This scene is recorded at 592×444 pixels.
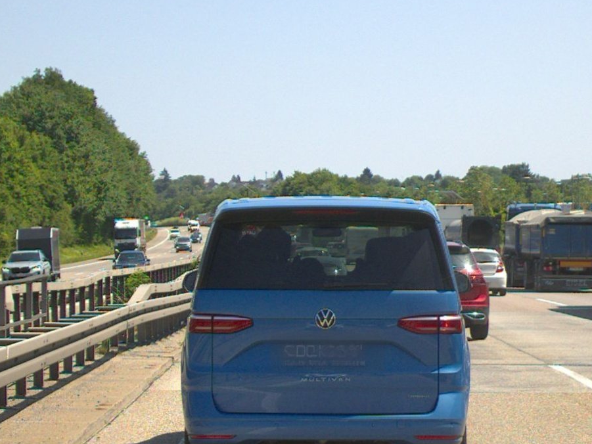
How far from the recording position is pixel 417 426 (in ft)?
45.5

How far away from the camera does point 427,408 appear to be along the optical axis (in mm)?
13939

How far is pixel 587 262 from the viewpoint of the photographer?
7669cm

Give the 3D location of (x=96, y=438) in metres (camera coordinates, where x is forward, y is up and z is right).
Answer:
(17.33, -1.66, -1.53)

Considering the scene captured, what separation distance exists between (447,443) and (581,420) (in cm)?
620

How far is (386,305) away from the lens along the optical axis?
13929 millimetres

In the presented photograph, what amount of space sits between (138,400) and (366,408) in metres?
7.11

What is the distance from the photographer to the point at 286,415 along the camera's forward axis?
13952 millimetres

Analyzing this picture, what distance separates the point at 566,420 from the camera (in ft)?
65.3

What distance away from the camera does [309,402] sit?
45.7 feet

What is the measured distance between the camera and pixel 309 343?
1396cm

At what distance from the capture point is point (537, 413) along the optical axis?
20.5 meters

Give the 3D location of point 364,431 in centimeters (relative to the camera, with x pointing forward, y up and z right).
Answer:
(1384, -128, 42)

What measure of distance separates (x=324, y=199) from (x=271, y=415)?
1.43 metres

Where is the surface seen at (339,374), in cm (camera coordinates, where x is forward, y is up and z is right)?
(1396, -94, 27)

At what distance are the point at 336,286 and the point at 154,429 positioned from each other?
501cm
